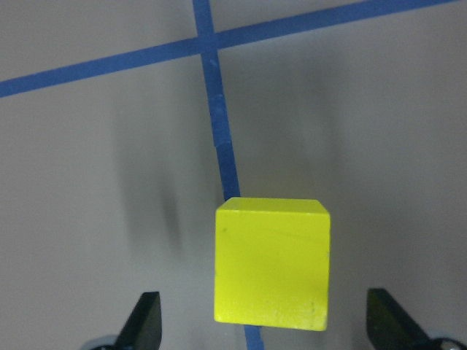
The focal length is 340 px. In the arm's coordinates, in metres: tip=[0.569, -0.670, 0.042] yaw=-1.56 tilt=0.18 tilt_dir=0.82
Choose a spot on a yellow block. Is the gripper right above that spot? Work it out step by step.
Yellow block: pixel (273, 242)
Where the gripper would land: (261, 297)
Error right in the picture ~ 0.006 m
Error up in the picture ~ 0.029 m
Picture right, in the arm's axes = (cos(yaw), sin(yaw)) = (cos(-1.56), sin(-1.56)) = (0.011, -1.000)
Picture up, in the arm's axes = (-sin(yaw), cos(yaw)) = (1.000, 0.011)
Move = error right * picture right + error up * picture up = 0.006 * (0.011, -1.000) + 0.029 * (1.000, 0.011) = (0.029, -0.006) m
New position = tip + move = (0.569, -0.670) + (0.029, -0.006) = (0.598, -0.676) m
Length of the move = sqrt(0.029**2 + (-0.006)**2) = 0.030 m
Lined up (within 0.02 m)? 0.030 >= 0.02, so no
